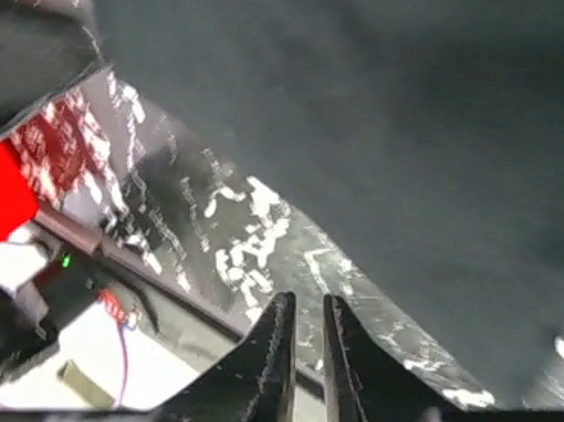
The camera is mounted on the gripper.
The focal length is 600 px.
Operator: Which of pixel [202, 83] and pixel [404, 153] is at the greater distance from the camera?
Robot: Pixel [202, 83]
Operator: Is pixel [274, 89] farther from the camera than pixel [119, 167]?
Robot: No
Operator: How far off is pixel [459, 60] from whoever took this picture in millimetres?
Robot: 167 mm
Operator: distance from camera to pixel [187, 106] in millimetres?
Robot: 271 mm
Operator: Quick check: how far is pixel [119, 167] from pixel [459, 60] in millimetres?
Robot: 296 mm
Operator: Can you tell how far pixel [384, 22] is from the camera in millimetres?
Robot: 175 mm
